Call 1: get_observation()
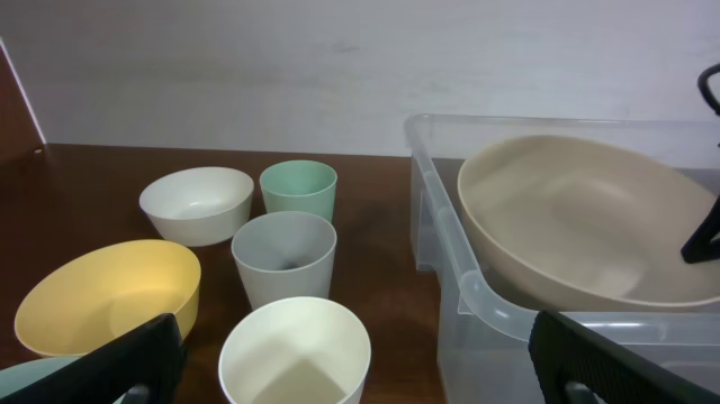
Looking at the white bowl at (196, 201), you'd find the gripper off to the right in this shot.
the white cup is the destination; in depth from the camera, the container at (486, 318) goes farther
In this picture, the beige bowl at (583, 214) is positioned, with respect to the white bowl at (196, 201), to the right.
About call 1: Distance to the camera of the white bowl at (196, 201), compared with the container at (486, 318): farther.
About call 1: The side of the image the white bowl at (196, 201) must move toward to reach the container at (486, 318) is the right.
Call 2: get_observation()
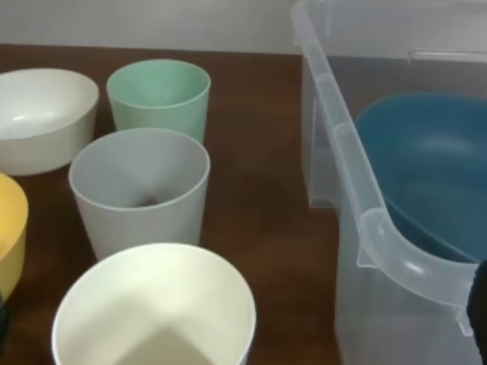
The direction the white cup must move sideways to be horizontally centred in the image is right.
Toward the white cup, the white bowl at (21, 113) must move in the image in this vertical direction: down.
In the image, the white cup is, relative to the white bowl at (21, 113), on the right.
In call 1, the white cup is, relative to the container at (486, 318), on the left.
